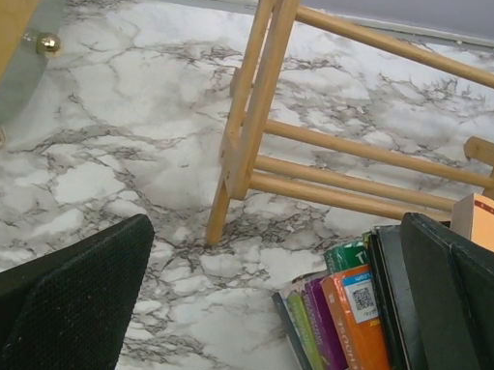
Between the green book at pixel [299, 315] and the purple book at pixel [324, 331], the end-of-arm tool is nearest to the purple book.
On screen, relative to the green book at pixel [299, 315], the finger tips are higher.
